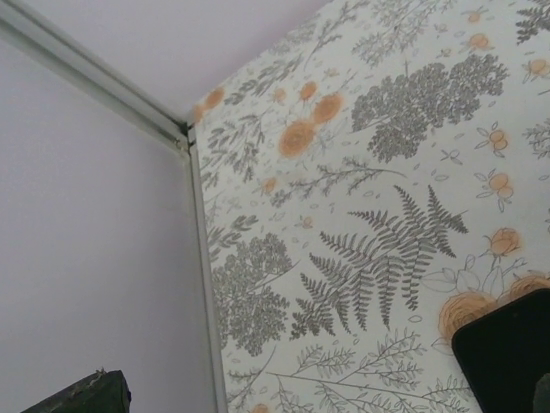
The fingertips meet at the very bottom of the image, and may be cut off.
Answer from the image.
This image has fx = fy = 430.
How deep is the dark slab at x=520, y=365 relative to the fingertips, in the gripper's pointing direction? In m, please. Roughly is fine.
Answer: 0.12
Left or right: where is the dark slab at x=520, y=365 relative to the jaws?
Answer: right
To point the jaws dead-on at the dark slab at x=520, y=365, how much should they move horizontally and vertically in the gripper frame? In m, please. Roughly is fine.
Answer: right by 0.11, down by 0.10
